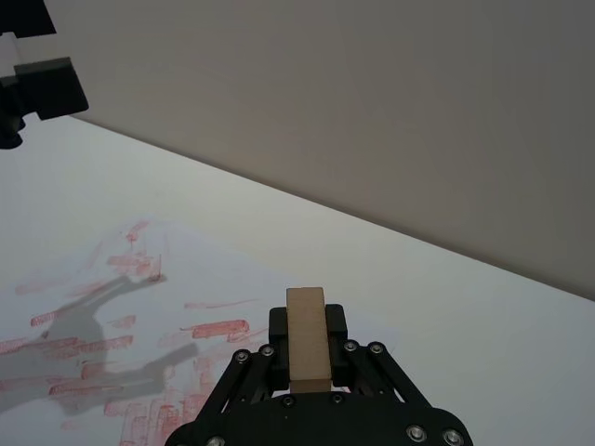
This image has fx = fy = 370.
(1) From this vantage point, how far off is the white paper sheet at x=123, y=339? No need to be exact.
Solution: 27cm
